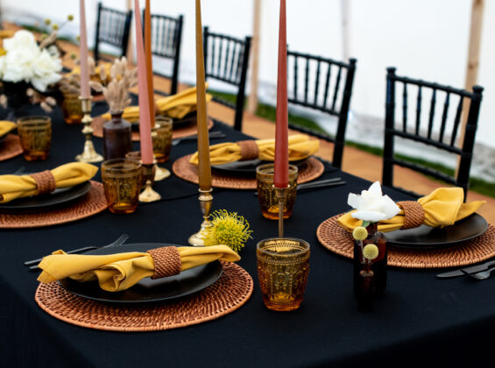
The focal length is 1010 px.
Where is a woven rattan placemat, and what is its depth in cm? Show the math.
Pixel: (150, 313)
Endpoints: (43, 309), (250, 295)
Apparent size = √((250 − 43)² + (309 − 295)²) = 207 px
True size ≈ 31.8 cm
Depth = focal length × true size ÷ apparent size = 1010 × 31.8 ÷ 207 = 155.2 cm
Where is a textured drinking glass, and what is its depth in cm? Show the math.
Pixel: (282, 272)
Endpoints: (282, 310), (283, 238)
Apparent size = √((283 − 282)² + (310 − 238)²) = 72 px
True size ≈ 10.9 cm
Depth = focal length × true size ÷ apparent size = 1010 × 10.9 ÷ 72 = 152.9 cm
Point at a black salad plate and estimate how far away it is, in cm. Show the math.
Pixel: (146, 285)
Endpoints: (62, 285), (220, 274)
Apparent size = √((220 − 62)² + (285 − 274)²) = 158 px
True size ≈ 24.9 cm
Depth = focal length × true size ÷ apparent size = 1010 × 24.9 ÷ 158 = 159.2 cm
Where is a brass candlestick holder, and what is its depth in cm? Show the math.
Pixel: (88, 132)
Endpoints: (85, 97), (89, 161)
Apparent size = √((89 − 85)² + (161 − 97)²) = 64 px
True size ≈ 14.9 cm
Depth = focal length × true size ÷ apparent size = 1010 × 14.9 ÷ 64 = 235.1 cm
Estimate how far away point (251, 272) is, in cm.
167.6
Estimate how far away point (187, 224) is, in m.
1.907
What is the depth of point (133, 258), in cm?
157.8
